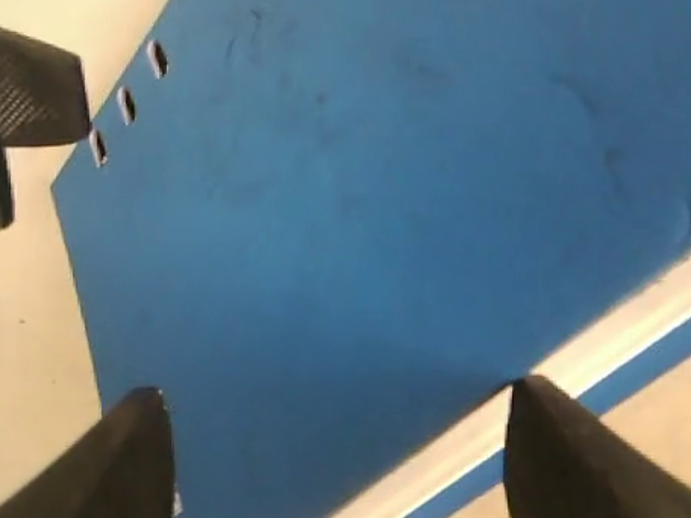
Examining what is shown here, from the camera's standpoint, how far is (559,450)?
96 millimetres

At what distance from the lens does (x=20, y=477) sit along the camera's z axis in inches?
11.79

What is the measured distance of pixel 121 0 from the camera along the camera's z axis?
0.280 metres

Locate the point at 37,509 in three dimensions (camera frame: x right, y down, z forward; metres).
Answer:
(-0.034, 0.027, 0.082)

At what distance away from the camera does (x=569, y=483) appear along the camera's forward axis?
9.1 cm

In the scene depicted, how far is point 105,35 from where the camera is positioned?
28.4 centimetres

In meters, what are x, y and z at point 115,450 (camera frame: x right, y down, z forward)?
(-0.029, 0.024, 0.095)

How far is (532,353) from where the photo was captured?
12.2 cm

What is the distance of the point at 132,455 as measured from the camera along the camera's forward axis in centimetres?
9.9

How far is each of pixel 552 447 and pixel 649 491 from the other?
0.044 ft

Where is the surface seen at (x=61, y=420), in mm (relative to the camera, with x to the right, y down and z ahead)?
(-108, 61, 285)

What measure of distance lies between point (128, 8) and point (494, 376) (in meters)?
0.216

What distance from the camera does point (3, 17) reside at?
1.114ft

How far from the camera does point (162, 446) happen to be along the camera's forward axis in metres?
0.116
